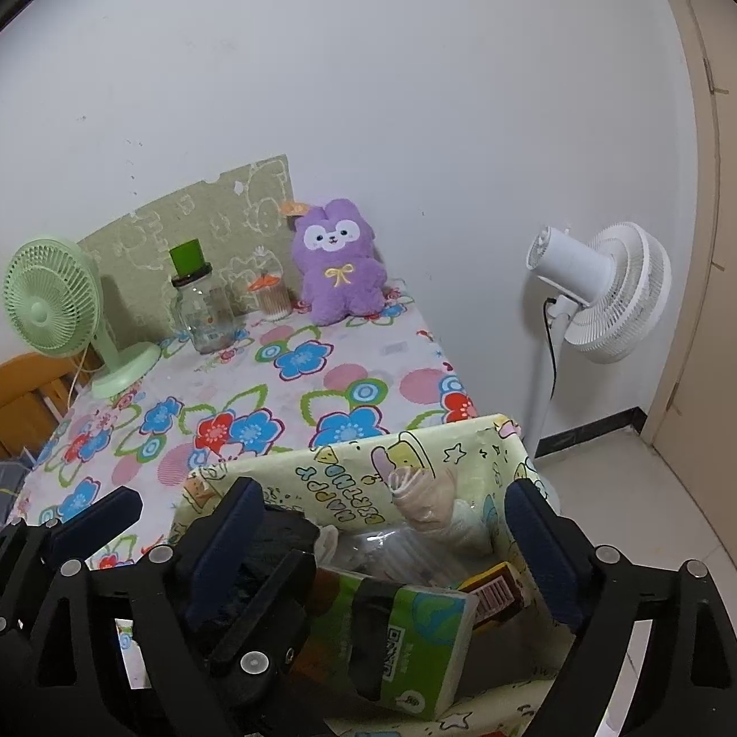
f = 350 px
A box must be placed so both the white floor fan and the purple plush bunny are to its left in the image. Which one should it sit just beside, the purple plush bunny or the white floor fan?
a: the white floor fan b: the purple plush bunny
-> a
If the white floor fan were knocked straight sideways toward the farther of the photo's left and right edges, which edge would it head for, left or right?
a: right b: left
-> b
